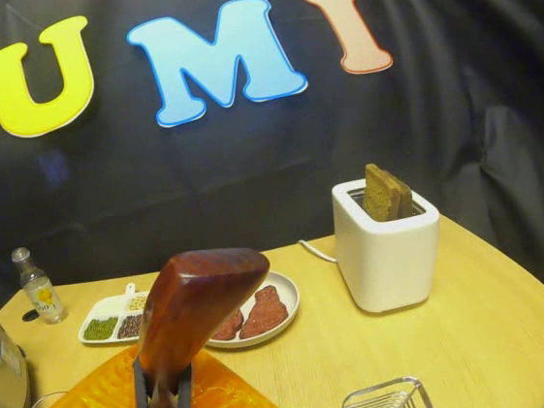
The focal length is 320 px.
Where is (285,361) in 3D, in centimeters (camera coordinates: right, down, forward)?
(3.5, 23.5, 37.2)

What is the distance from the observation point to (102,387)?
3.18 inches

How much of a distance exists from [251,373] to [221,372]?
305 mm

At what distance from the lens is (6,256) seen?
2.007 feet

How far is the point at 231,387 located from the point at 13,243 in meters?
0.839

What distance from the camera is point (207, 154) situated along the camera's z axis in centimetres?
68.8

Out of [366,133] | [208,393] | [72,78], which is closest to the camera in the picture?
[208,393]

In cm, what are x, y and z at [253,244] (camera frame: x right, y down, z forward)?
(-4.3, 11.2, 76.3)

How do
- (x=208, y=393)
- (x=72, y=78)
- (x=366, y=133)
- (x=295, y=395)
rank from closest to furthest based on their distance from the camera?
(x=208, y=393)
(x=295, y=395)
(x=72, y=78)
(x=366, y=133)

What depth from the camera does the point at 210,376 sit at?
0.337ft

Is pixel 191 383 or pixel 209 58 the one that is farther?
pixel 209 58

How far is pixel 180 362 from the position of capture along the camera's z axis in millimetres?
93

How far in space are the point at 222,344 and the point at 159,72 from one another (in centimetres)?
63.6

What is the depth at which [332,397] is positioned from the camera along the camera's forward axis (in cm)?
29.8

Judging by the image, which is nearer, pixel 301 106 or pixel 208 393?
pixel 208 393

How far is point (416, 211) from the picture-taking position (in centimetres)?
42.6

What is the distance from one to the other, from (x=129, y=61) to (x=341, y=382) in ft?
2.589

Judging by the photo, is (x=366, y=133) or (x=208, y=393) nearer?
(x=208, y=393)

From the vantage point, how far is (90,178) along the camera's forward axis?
636 mm

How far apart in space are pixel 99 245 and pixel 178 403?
2.373ft

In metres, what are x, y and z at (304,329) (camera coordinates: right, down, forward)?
(0.060, 0.207, 0.436)

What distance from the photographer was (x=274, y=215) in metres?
0.754

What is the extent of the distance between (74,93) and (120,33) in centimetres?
20.4
